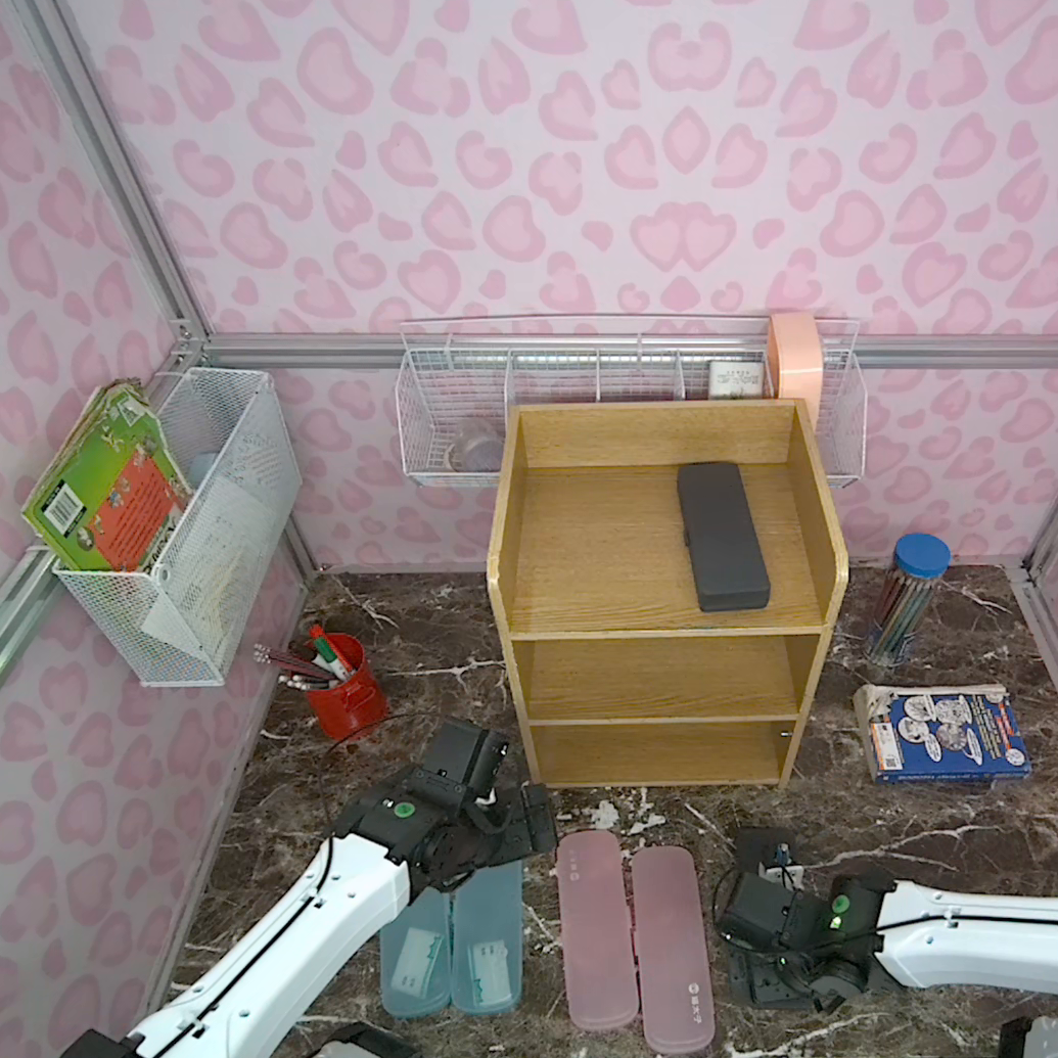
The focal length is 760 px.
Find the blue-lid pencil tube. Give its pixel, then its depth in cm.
(922, 559), 96.4 cm
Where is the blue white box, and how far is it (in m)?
(909, 732), 1.001 m
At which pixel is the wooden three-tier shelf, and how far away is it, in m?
(626, 682), 0.886 m
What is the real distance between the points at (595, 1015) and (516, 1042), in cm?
8.7
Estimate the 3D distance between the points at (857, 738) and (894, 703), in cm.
6.9
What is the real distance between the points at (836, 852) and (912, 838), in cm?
9.6
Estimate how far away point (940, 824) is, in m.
0.951
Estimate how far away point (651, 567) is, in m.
0.787
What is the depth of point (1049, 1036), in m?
0.627
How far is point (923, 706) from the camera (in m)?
1.027
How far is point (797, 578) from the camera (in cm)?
77.9
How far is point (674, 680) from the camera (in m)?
0.885
